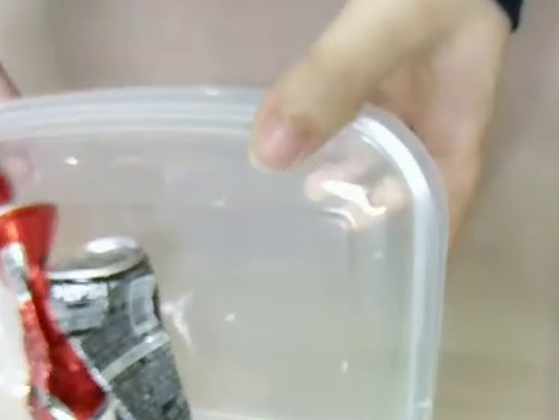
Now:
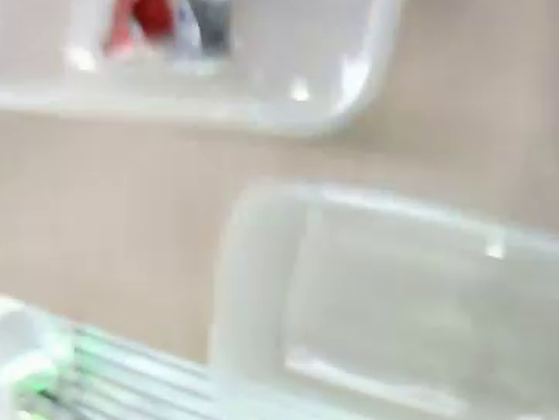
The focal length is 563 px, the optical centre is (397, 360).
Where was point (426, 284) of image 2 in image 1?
out of view
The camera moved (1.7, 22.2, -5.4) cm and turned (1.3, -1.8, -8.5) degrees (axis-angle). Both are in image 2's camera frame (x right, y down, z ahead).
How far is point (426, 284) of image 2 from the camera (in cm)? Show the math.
In image 1: out of view, so can't triangulate
Depth by eye ≈ 49.0 cm
